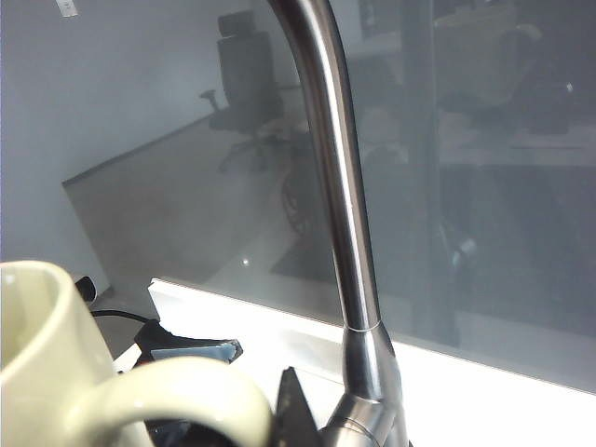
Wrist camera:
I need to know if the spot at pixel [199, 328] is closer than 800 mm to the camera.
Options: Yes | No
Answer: Yes
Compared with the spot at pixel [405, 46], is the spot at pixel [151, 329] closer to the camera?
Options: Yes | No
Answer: No
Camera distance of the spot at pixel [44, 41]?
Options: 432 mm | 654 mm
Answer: 432 mm
